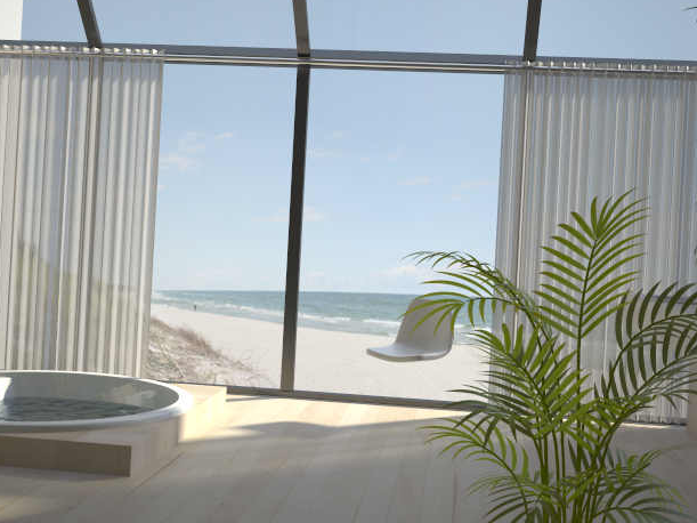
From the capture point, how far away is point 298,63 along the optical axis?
6.09 m

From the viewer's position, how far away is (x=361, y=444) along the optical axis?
4990 millimetres

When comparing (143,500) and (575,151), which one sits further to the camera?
(575,151)

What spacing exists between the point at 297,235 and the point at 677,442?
249 centimetres

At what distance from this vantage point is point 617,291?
5.90 meters

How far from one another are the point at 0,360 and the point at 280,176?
1027cm

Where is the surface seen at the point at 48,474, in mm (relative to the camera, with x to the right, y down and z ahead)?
(-1208, 856, 4092)

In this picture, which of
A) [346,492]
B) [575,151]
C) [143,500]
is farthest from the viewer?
[575,151]

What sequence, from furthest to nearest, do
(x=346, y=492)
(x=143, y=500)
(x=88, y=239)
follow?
(x=88, y=239), (x=346, y=492), (x=143, y=500)

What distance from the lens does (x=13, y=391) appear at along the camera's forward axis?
568cm

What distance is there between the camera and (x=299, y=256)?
625 cm

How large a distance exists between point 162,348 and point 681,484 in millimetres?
12393

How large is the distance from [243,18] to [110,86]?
406 inches

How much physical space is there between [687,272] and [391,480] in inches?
98.4

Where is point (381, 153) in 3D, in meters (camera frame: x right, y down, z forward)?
(0.54, -1.76, 16.43)

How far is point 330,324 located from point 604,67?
36.1 ft

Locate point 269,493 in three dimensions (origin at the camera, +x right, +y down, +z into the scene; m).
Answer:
(-0.31, 0.91, 3.98)

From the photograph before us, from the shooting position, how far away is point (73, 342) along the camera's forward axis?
6341 millimetres

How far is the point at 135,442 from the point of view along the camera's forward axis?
419 centimetres

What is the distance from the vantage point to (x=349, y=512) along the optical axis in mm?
3783

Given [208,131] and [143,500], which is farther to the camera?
[208,131]

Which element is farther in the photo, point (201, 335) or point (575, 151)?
point (201, 335)

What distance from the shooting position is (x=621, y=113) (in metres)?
5.92
